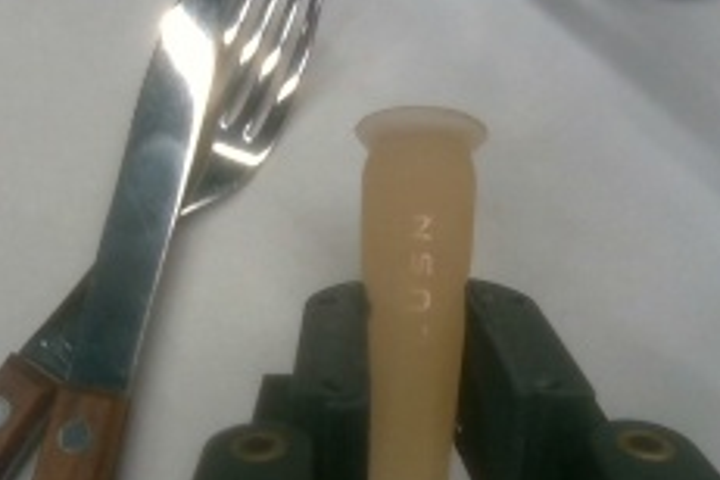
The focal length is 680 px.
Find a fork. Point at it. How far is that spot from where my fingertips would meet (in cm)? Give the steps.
Where the fingertips would meet: pixel (407, 342), depth ≈ 11.2 cm
Fork: pixel (269, 32), depth ≈ 15.5 cm
Forward = object depth - fingertip depth = 15.5 - 11.2 = 4.3 cm
Right of the fingertips ≈ -2.8 cm
Down from the fingertips ≈ -6.8 cm
Distance = sqrt(forward^2 + right^2 + down^2) = sqrt(4.3^2 + (-2.8)^2 + (-6.8)^2) = 8.5 cm
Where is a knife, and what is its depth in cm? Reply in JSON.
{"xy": [60, 388], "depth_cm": 13.2}
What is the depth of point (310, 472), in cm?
6.7
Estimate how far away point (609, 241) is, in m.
0.140
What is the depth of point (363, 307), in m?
0.090
